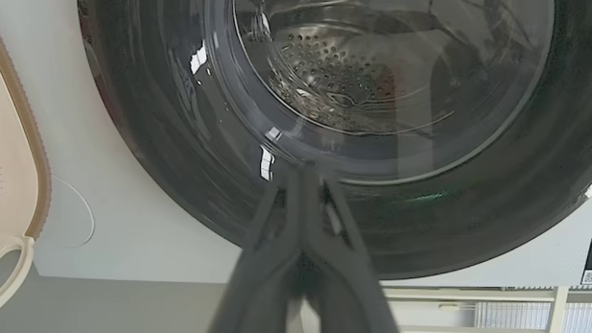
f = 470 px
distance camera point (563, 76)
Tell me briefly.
About 346 millimeters.
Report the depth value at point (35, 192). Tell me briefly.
That's 441 millimeters.
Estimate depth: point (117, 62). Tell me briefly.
It's 378 millimeters away.
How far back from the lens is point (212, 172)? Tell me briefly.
Roughly 432 millimeters.
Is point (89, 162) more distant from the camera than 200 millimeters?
Yes.
